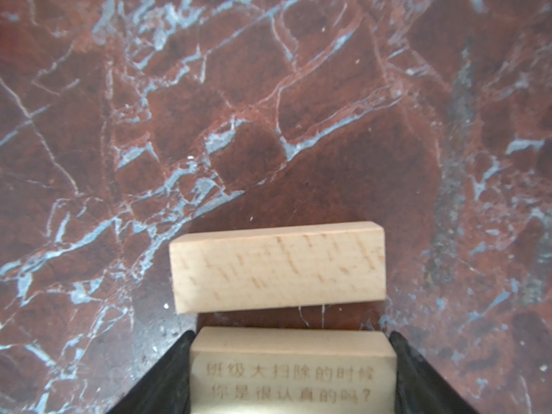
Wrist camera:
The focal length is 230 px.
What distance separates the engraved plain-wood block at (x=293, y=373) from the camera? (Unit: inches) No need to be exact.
The engraved plain-wood block at (x=293, y=373) has a depth from the camera of 3 inches.

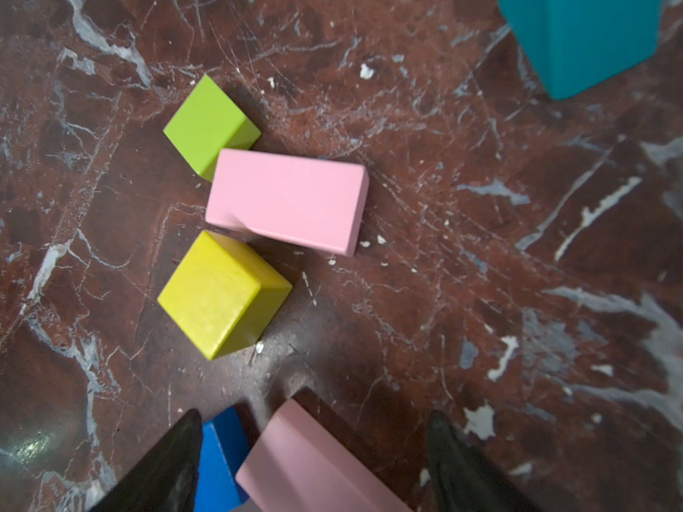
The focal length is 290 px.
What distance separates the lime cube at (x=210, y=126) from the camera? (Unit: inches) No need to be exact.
The lime cube at (x=210, y=126) has a depth from the camera of 5 inches.

